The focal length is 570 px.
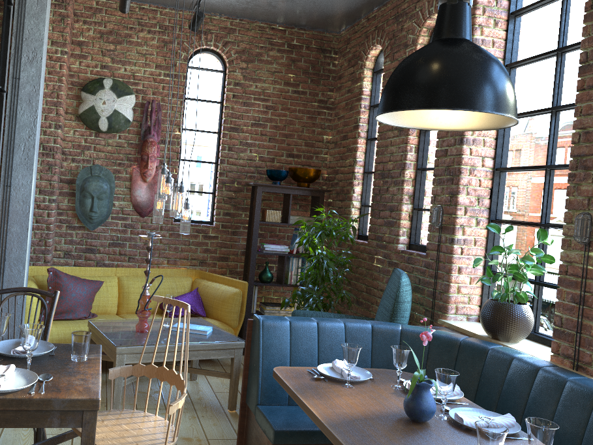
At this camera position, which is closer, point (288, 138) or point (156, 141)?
point (156, 141)

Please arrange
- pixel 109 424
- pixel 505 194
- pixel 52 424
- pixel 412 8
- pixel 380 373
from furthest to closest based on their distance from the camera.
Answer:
pixel 412 8 → pixel 505 194 → pixel 380 373 → pixel 109 424 → pixel 52 424

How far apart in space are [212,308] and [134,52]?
2.57 meters

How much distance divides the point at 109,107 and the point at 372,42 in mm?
2498

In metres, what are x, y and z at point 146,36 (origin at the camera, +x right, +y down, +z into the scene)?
(-1.46, -1.81, 5.42)

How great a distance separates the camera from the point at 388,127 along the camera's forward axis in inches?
192

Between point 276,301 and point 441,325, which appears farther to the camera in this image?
point 276,301

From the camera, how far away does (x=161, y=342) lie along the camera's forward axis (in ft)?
12.3

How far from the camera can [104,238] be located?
5.40m

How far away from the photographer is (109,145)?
536 centimetres

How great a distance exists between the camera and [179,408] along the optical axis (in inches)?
94.4

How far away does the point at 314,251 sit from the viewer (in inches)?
202

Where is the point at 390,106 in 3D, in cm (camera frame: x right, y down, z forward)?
(35, -44, 220)

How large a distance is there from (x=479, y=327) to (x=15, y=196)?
3.19 m

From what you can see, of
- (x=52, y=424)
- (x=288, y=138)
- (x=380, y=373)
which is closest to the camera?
(x=52, y=424)

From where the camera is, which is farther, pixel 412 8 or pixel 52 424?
pixel 412 8

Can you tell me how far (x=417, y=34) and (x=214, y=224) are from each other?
259 cm

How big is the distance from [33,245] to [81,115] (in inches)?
50.8

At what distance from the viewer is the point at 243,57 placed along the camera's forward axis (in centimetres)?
574

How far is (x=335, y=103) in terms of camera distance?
6.01 metres

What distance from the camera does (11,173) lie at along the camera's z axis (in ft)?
12.2

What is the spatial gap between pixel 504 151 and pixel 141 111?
129 inches

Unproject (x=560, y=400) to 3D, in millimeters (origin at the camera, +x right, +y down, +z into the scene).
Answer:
(1172, 795, 2749)
